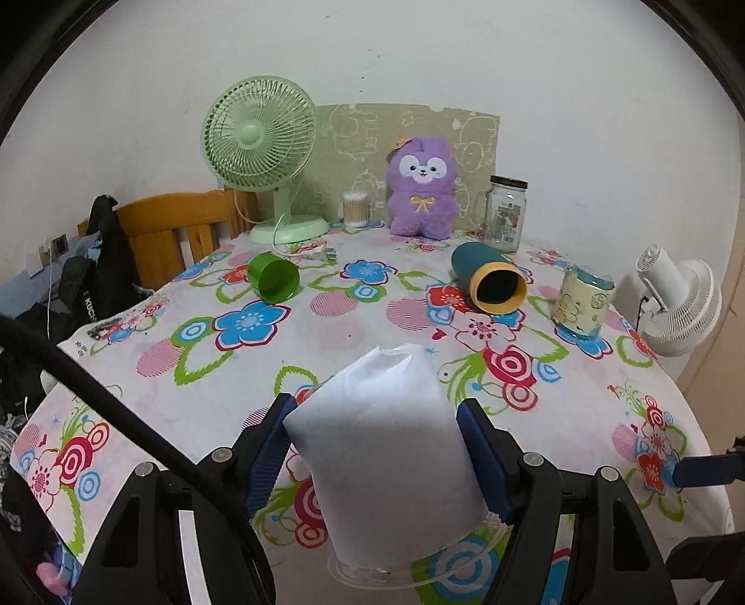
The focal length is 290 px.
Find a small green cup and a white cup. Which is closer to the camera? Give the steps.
Small green cup: pixel (273, 276), depth ≈ 31.0 cm
White cup: pixel (386, 456), depth ≈ 7.9 cm
Depths: 7.9 < 31.0
Closer: white cup
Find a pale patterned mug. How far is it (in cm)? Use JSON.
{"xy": [581, 303], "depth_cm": 24.5}
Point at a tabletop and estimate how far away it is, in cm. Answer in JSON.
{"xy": [353, 335], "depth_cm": 26.7}
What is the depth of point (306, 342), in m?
0.257
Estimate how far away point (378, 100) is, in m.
0.482
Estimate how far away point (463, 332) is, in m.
0.271
